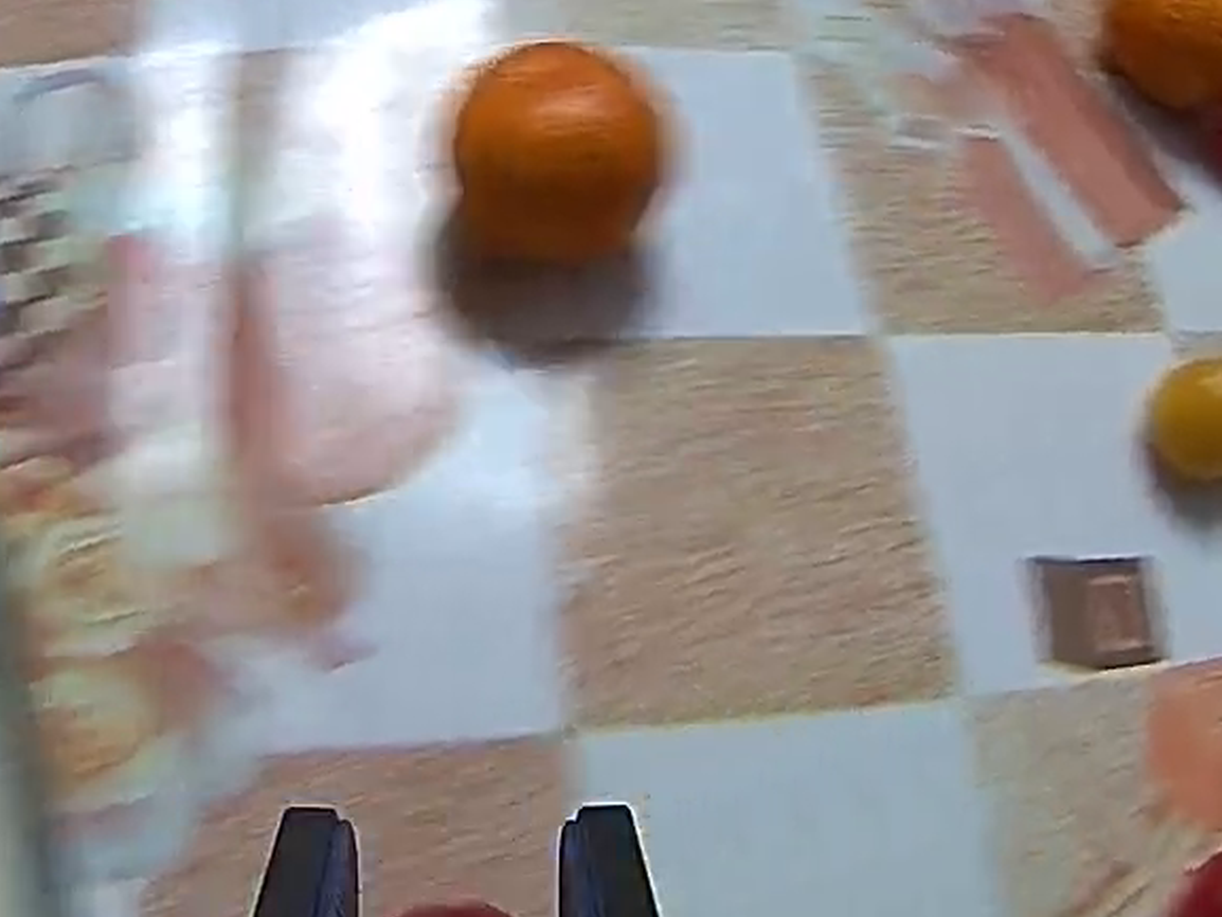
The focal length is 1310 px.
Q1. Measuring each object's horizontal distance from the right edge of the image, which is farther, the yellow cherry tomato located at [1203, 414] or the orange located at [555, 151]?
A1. The orange

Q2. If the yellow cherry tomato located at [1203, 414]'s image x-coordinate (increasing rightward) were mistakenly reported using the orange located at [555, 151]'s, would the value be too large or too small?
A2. Too small

